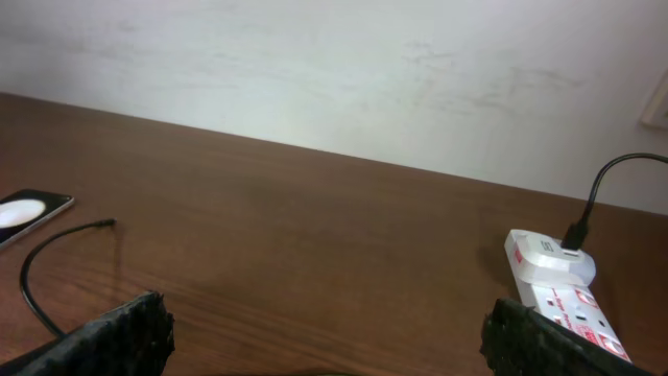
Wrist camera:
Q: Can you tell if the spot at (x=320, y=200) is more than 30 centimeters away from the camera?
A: yes
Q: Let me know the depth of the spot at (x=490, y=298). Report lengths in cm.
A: 34.9 centimeters
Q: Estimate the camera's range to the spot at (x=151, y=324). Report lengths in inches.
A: 3.4 inches
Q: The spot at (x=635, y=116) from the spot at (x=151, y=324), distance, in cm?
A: 67.2 centimeters
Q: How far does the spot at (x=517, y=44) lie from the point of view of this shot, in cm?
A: 50.1 centimeters
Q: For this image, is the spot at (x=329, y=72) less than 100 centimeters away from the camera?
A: yes
